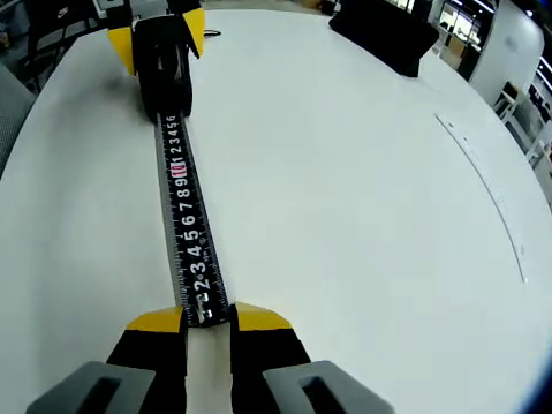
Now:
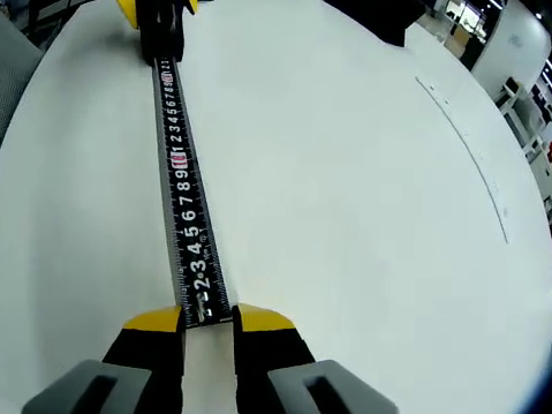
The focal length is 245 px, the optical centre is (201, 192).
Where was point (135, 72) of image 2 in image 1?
[136, 126]
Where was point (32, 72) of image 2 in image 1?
[23, 119]
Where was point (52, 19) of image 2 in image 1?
[52, 47]
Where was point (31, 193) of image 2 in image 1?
[25, 276]
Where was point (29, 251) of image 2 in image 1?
[29, 344]
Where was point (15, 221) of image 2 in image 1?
[10, 307]
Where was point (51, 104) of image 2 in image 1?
[42, 162]
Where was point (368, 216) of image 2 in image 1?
[397, 295]
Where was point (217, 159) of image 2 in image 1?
[238, 249]
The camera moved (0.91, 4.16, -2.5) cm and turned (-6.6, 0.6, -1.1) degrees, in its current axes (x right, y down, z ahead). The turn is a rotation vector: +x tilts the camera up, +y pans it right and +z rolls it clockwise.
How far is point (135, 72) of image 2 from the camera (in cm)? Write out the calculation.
In image 1: (136, 126)
Lens distortion: too large to triangulate
Depth ≈ 23.1 cm
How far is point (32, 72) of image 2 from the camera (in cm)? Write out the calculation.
In image 1: (23, 119)
Lens distortion: too large to triangulate
Depth ≈ 26.9 cm
